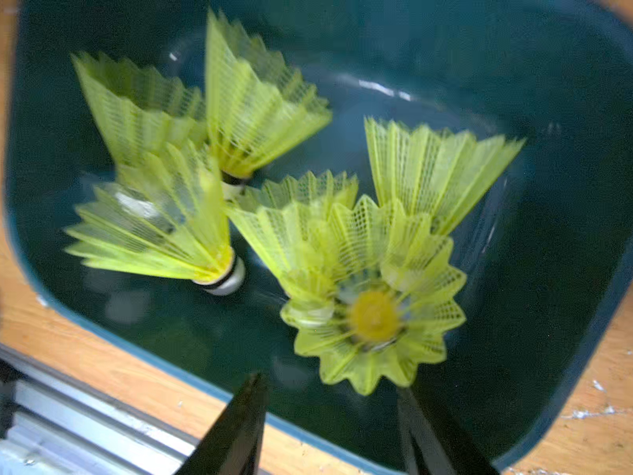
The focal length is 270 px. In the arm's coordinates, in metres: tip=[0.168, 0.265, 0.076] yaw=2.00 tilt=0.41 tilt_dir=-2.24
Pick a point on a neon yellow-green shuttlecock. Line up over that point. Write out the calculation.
Neon yellow-green shuttlecock: at (266, 109)
Going straight down, the gripper lands at: (345, 312)
Offset right in the picture ≈ -0.033 m
Offset up in the picture ≈ 0.101 m
Picture right, in the arm's axes = (cos(yaw), sin(yaw)) = (cos(2.00), sin(2.00)) = (-0.416, 0.909)
Picture up, in the arm's axes = (-sin(yaw), cos(yaw)) = (-0.909, -0.416)
Move = offset right × picture right + offset up × picture up = -0.033 × (-0.416, 0.909) + 0.101 × (-0.909, -0.416) = (-0.078, -0.072) m
Goal = tip + move = (0.168, 0.265) + (-0.078, -0.072) = (0.090, 0.193) m
Distance to move = √((-0.078)² + (-0.072)²) = 0.106 m
Lined up already (within 0.02 m)? 0.106 ≥ 0.02, so no
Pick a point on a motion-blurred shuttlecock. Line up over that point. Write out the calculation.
Motion-blurred shuttlecock: at (263, 215)
Going straight down, the gripper lands at: (345, 312)
Offset right in the picture ≈ -0.029 m
Offset up in the picture ≈ 0.056 m
Picture right, in the arm's axes = (cos(yaw), sin(yaw)) = (cos(2.00), sin(2.00)) = (-0.416, 0.909)
Picture up, in the arm's axes = (-sin(yaw), cos(yaw)) = (-0.909, -0.416)
Move = offset right × picture right + offset up × picture up = -0.029 × (-0.416, 0.909) + 0.056 × (-0.909, -0.416) = (-0.039, -0.050) m
Goal = tip + move = (0.168, 0.265) + (-0.039, -0.050) = (0.129, 0.215) m
Distance to move = √((-0.039)² + (-0.050)²) = 0.063 m
Lined up already (within 0.02 m)? 0.063 ≥ 0.02, so no
